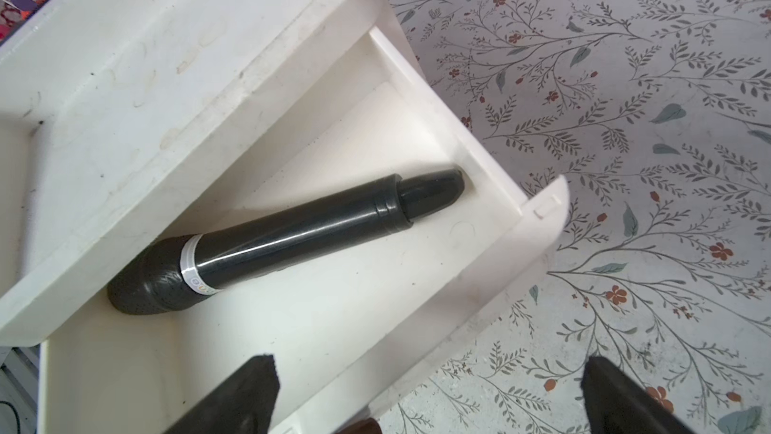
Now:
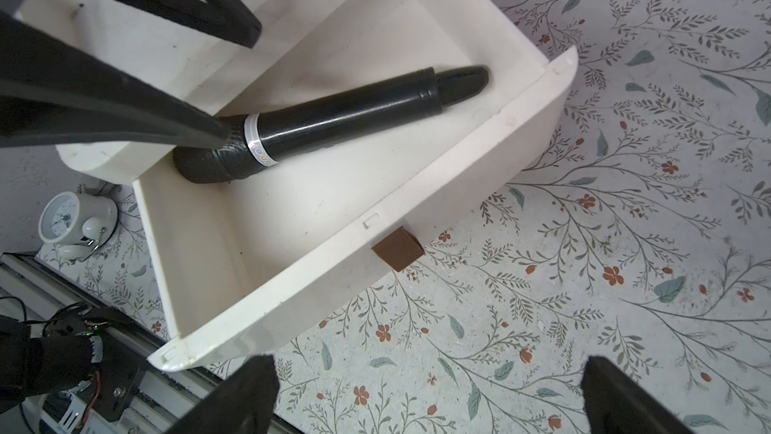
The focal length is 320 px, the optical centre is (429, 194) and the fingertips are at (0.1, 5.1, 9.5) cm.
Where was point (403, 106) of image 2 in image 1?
[359, 225]
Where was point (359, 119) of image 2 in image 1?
[308, 241]
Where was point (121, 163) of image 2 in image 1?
[19, 329]
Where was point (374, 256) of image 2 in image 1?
out of view
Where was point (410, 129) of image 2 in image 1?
[377, 246]
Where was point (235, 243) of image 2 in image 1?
[178, 390]
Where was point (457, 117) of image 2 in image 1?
[433, 229]
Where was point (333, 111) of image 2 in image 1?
[279, 233]
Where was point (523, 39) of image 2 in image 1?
[496, 163]
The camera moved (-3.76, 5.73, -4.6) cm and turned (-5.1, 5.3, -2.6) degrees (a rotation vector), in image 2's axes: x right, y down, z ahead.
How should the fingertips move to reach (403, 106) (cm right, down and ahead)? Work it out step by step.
Same point in image 1: (359, 225)
Lens distortion: small, but non-square pixels can throw off triangulation
Estimated depth ≈ 22.7 cm
Right of the camera ≈ -1.8 cm
Down from the camera ≈ -5.8 cm
Offset = (right, down, depth) − fingertips = (-1.8, -5.8, 22.7) − (0.1, 5.1, 9.5) = (-1.9, -10.9, 13.2) cm
Is that point where the fingertips would close? no
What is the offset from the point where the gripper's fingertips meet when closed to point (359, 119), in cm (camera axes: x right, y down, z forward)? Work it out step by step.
Same point in image 1: (308, 241)
Lens distortion: small, but non-square pixels can throw off triangulation
Estimated depth ≈ 23.0 cm
Right of the camera ≈ -5.0 cm
Down from the camera ≈ -5.0 cm
Offset = (right, down, depth) − fingertips = (-5.0, -5.0, 23.0) − (0.1, 5.1, 9.5) = (-5.1, -10.1, 13.5) cm
Is that point where the fingertips would close? no
